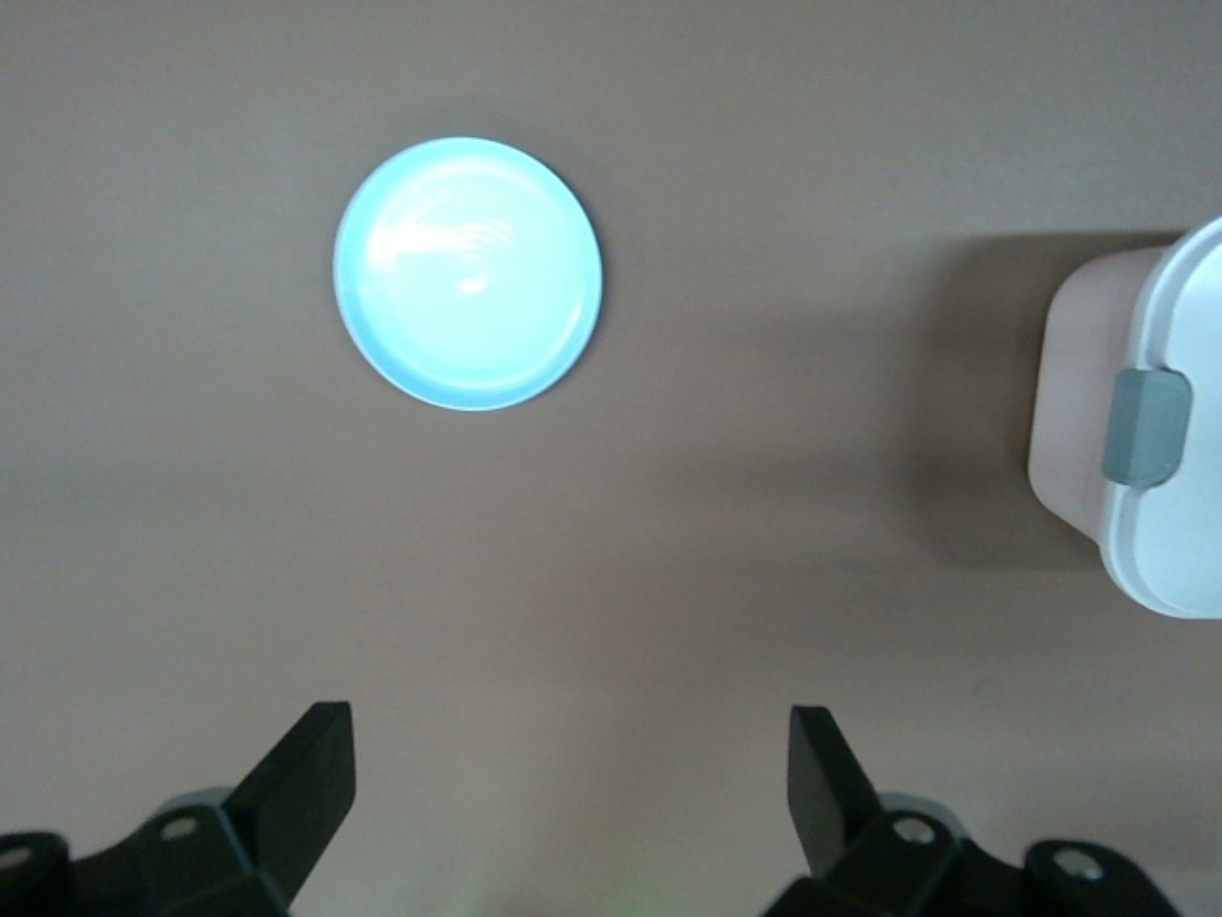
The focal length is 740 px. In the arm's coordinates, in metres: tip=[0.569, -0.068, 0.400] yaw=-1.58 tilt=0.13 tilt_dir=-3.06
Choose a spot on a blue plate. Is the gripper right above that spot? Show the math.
Blue plate: pixel (468, 266)
Where the gripper would land: (596, 431)
Gap right in the picture ≈ -0.087 m
Gap up in the picture ≈ 0.122 m
Picture right, in the arm's axes = (cos(yaw), sin(yaw)) = (cos(-1.58), sin(-1.58)) = (-0.009, -1.000)
Picture up, in the arm's axes = (-sin(yaw), cos(yaw)) = (1.000, -0.009)
Move = gap right × picture right + gap up × picture up = -0.087 × (-0.009, -1.000) + 0.122 × (1.000, -0.009) = (0.123, 0.086) m
Target = tip + move = (0.569, -0.068) + (0.123, 0.086) = (0.692, 0.018) m
Length of the move = √(0.123² + 0.086²) = 0.150 m
Lined up (within 0.02 m)? 0.150 ≥ 0.02, so no
